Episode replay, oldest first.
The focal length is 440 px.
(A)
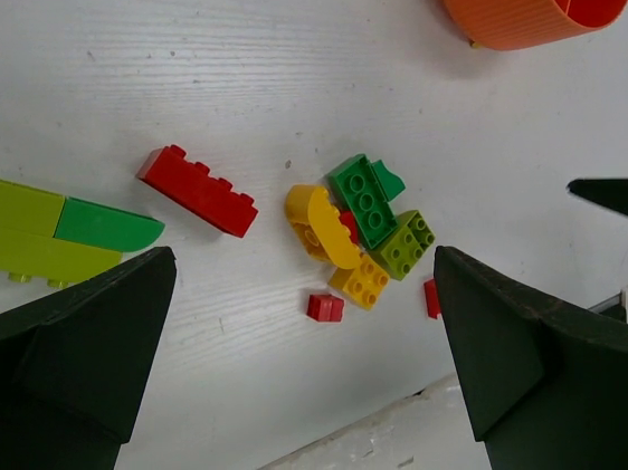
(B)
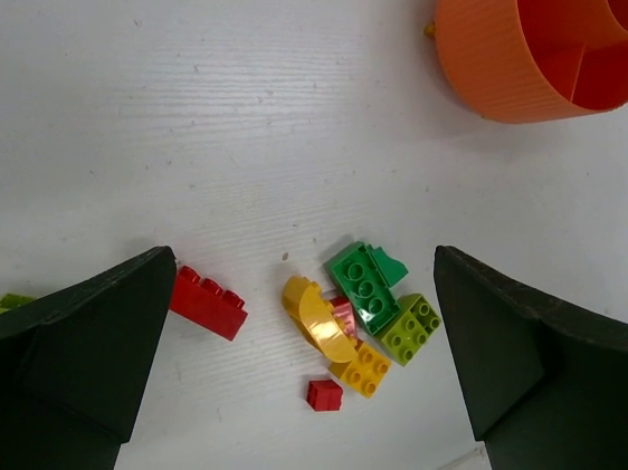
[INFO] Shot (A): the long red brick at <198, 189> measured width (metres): 0.022
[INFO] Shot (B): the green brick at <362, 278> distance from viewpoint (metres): 0.320
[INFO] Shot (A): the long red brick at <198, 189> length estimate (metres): 0.065
